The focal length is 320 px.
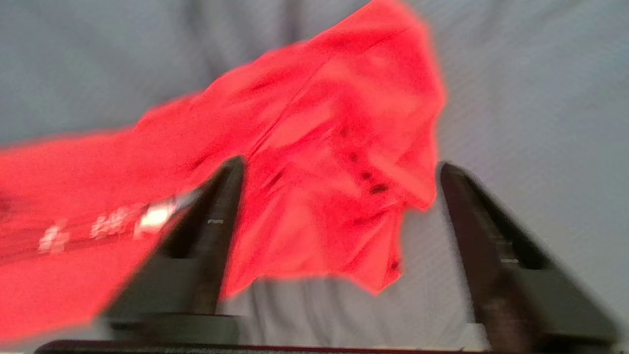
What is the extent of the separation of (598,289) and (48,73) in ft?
1.81

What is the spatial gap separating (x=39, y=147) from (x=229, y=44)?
7.51 inches

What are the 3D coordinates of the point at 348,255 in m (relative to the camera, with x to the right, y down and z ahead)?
(0.028, 0.067, 0.273)

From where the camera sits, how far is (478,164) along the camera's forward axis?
29.0cm

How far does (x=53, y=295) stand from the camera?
0.26 m

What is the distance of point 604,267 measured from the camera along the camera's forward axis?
0.30m

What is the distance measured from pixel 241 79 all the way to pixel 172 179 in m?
0.10

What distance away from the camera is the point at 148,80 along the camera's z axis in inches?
11.23

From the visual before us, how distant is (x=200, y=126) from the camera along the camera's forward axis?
261mm

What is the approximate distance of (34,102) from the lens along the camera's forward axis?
0.28m

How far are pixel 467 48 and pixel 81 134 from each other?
360mm

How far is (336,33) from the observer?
0.28 m

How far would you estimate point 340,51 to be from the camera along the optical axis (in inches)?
10.60

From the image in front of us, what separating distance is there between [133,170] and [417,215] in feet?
0.84

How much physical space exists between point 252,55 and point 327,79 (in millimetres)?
82

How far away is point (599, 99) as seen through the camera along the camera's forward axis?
293mm

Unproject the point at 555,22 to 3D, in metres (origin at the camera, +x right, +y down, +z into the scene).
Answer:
(0.223, -0.144, 0.293)

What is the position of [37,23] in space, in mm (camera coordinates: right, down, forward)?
(-250, -138, 283)
